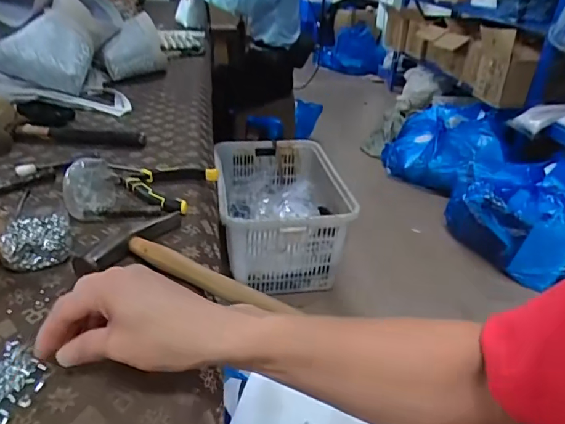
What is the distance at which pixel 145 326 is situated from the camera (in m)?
0.300

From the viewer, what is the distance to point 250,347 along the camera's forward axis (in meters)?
0.308

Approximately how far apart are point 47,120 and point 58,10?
1.068ft

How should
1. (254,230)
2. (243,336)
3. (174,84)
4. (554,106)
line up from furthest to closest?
(554,106)
(254,230)
(174,84)
(243,336)

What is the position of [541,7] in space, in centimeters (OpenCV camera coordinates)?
(131.8, -103.8, 225.0)

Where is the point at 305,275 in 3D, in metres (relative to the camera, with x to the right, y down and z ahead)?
(0.079, 0.218, 1.525)

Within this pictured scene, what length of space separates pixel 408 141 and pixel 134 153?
1984 mm

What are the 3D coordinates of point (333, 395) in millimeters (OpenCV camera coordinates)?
(38, 137, 331)

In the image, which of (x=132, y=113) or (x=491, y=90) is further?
(x=491, y=90)

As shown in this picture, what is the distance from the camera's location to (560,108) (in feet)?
6.935

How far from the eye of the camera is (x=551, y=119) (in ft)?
6.978

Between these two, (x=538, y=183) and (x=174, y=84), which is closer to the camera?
(x=174, y=84)

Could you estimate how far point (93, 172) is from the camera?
0.541 m

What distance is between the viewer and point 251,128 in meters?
2.105

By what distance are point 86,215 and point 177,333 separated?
30.5cm

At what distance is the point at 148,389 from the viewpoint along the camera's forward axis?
0.347m

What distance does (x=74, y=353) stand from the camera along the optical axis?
1.107 feet

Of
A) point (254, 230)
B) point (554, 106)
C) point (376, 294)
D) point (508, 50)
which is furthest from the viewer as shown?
point (508, 50)

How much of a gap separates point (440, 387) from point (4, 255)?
42.2 centimetres

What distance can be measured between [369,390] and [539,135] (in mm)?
2194

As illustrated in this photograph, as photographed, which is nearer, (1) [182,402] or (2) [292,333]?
(2) [292,333]

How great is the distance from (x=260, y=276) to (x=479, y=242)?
2.910ft

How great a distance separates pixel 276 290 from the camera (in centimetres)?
152.1
